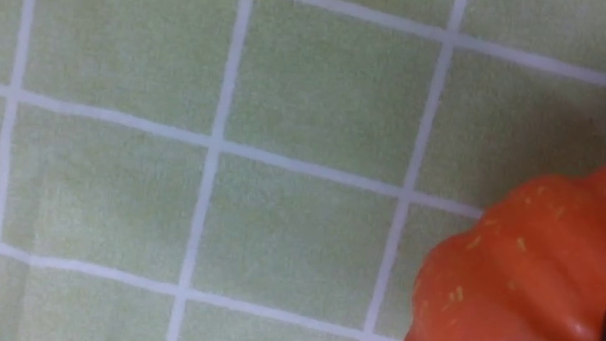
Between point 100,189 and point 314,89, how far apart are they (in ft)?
0.189

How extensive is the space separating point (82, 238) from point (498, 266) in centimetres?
11.0

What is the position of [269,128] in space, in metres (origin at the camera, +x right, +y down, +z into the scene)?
(-0.008, -0.010, 0.178)

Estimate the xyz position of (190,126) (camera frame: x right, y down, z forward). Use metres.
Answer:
(-0.026, -0.010, 0.180)

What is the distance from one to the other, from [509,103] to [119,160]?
0.309 ft

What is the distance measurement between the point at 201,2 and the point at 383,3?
0.136 feet

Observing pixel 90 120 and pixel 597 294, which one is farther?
pixel 90 120

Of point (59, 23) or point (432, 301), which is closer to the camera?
point (432, 301)

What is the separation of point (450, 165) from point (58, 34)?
96 mm

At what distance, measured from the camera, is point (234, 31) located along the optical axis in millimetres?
174

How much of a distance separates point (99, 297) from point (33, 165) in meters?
0.036

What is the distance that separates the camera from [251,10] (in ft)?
0.566

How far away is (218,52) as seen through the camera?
0.576 ft

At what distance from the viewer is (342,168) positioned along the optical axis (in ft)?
0.585

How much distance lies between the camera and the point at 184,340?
7.57 inches

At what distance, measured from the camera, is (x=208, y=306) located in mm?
190

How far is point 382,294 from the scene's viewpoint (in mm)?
184

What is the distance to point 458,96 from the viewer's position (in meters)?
0.171

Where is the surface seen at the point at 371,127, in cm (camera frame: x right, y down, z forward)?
(1.6, -1.0, 17.5)

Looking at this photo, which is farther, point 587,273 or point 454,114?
point 454,114

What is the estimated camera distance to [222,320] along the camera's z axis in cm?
19.0
